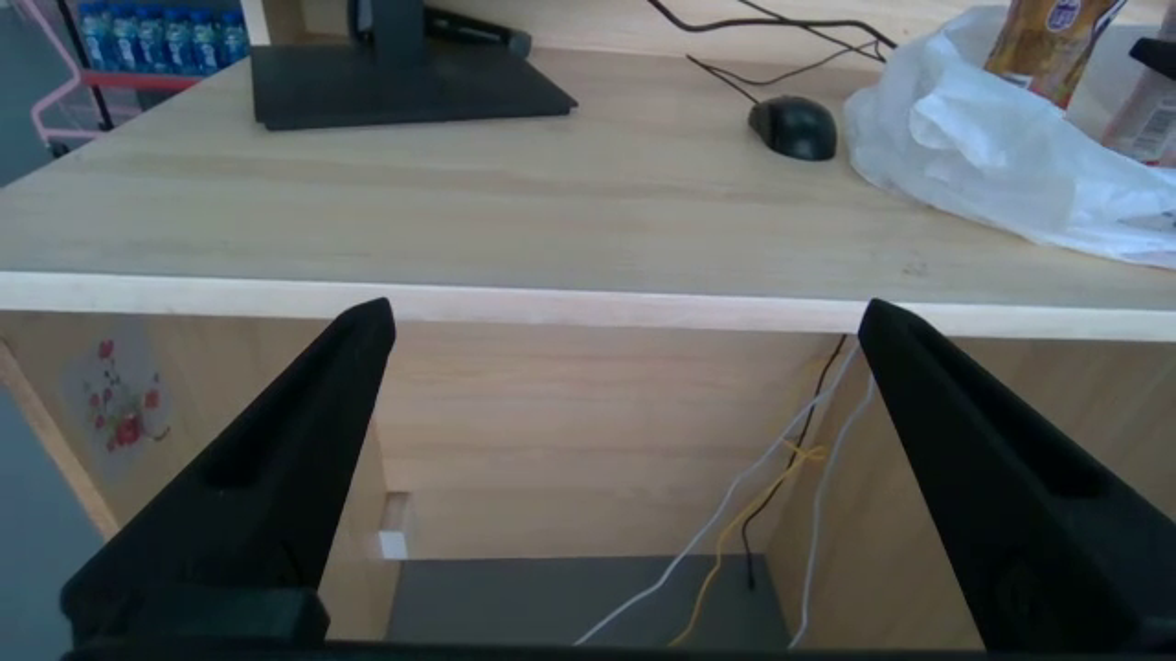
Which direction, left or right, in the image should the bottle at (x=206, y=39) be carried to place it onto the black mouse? Right.
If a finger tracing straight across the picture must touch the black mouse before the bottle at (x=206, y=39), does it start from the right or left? Right.
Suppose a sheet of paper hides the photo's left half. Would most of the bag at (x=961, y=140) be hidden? No.
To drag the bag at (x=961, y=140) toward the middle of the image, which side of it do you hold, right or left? Left.
